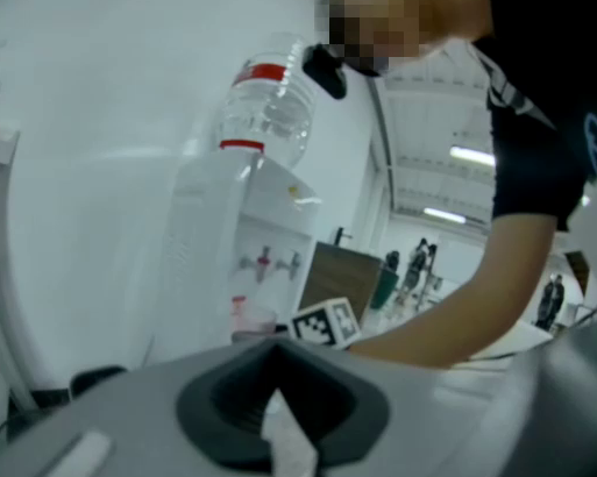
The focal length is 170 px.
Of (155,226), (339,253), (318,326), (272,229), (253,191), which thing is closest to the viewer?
(318,326)

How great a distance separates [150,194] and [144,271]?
0.685 feet

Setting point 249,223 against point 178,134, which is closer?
point 249,223

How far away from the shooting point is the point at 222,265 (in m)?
0.246

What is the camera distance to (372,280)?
1.038m

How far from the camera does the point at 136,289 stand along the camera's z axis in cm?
34.5

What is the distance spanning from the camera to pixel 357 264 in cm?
109.1

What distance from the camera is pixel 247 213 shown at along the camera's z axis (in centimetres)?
25.9

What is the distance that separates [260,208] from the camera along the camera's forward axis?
0.277 m

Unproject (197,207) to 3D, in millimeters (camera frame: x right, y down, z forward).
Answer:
(-178, -58, 280)

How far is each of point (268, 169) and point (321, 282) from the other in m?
1.027

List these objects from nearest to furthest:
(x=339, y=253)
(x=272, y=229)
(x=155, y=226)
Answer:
1. (x=272, y=229)
2. (x=155, y=226)
3. (x=339, y=253)

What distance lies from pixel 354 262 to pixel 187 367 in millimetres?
1126

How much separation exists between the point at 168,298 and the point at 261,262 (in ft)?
0.847

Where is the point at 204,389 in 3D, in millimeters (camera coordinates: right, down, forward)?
(-33, 54, 44)

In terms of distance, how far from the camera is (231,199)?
0.237 m

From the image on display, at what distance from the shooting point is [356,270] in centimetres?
109.1

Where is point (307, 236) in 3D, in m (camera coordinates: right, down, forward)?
(0.022, -0.004, 0.414)

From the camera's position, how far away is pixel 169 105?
0.334 m

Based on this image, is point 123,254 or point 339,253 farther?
point 339,253

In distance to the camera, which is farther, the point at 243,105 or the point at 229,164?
the point at 243,105

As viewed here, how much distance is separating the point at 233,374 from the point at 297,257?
1.096 feet

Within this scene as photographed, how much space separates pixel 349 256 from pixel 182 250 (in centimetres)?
100.1
